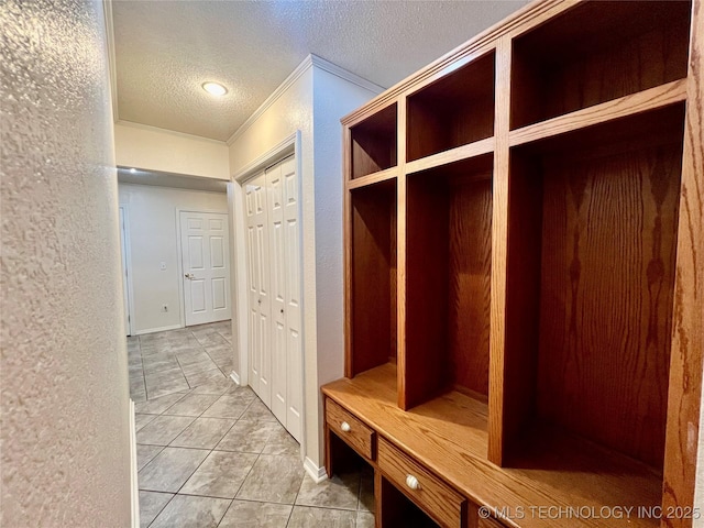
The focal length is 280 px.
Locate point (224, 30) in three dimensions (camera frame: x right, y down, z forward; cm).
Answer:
(-62, -114, 139)

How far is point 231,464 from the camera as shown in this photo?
1.78 metres

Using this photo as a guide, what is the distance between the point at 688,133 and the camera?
64cm

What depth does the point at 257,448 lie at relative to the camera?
193 centimetres

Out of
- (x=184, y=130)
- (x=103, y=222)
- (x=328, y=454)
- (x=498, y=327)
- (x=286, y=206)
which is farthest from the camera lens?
(x=184, y=130)

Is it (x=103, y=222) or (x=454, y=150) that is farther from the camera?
(x=454, y=150)

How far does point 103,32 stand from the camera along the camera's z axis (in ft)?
3.49

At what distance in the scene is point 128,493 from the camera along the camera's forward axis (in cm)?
113

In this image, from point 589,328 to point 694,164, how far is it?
0.64m

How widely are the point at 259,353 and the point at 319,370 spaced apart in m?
1.10

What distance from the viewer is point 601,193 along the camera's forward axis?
1.01m

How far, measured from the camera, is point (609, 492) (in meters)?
0.87

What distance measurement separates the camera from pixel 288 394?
6.77 ft

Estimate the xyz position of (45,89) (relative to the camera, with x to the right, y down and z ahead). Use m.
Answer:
(-0.29, -0.17, 0.27)

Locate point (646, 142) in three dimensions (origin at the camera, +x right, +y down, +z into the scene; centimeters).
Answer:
(92, -38, 89)

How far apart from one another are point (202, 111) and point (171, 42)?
0.76m

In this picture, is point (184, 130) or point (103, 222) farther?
point (184, 130)

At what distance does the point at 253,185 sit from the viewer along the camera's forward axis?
246cm

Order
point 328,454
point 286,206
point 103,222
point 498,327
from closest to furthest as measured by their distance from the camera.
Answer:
point 103,222
point 498,327
point 328,454
point 286,206

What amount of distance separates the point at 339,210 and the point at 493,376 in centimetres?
115

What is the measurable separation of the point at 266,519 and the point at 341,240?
1.49 meters

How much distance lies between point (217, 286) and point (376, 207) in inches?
166

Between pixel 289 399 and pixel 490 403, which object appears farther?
pixel 289 399
